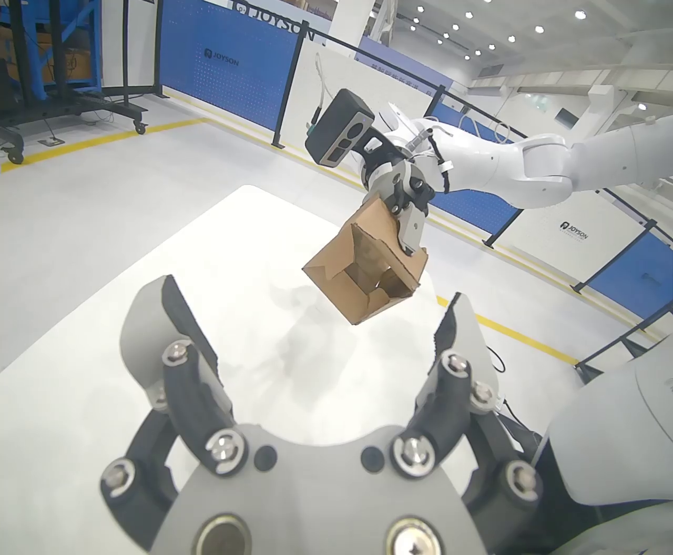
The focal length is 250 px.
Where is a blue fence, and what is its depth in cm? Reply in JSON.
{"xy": [221, 57], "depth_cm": 251.8}
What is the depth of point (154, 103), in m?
2.60
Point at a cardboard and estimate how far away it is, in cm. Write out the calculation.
Location: (370, 272)
Endpoints: (339, 231), (401, 300)
Apparent size = sqrt((401 - 339)^2 + (300 - 231)^2) = 93 px
Physical size ≈ 8.4 cm
Distance from the camera = focal length * physical size / apparent size = 250 * 8.4 / 93 = 22.6 cm
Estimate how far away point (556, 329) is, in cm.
213.6
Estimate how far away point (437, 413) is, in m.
0.07
